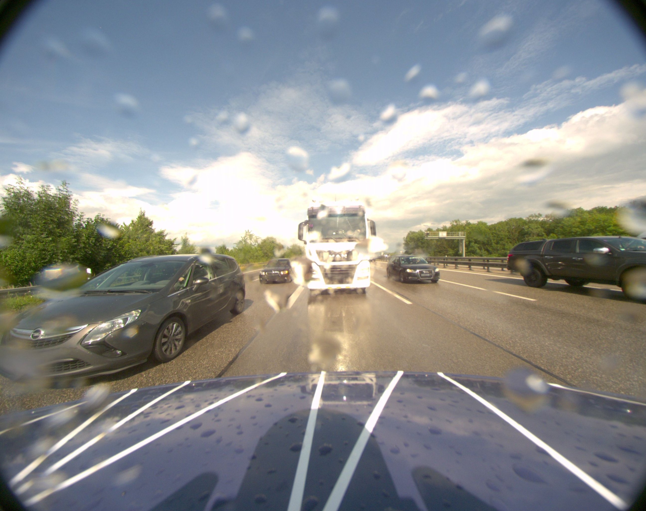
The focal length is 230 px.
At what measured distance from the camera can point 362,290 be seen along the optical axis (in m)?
8.57

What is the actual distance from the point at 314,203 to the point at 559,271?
899 cm

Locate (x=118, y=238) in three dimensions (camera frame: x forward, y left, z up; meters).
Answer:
(15.53, 14.11, 1.30)

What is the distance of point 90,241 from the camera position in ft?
41.3

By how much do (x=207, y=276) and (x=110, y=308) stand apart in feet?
5.67

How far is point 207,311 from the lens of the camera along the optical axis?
4.40 m

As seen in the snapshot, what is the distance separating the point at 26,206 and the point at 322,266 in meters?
15.1

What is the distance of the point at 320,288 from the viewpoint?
8289mm

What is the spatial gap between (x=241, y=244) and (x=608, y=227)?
208 ft

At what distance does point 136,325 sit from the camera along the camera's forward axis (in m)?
3.00

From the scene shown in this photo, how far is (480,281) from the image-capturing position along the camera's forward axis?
1188cm

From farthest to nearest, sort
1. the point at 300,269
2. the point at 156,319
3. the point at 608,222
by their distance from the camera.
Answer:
the point at 608,222 → the point at 300,269 → the point at 156,319

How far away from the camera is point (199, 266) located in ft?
15.5

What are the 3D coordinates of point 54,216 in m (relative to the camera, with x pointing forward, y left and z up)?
(11.78, 13.98, 2.14)

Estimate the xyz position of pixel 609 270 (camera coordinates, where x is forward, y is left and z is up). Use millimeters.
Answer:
(6452, -8102, -364)

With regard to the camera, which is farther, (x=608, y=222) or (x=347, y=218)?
(x=608, y=222)

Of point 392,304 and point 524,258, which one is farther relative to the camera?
point 524,258

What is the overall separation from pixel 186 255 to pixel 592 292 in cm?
2563

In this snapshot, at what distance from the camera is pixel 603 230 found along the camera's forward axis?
3984cm

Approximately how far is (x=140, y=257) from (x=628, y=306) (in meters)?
26.8

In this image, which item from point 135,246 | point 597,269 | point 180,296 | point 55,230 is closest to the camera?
point 180,296

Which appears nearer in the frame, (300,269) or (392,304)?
(392,304)

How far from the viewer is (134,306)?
3.31m
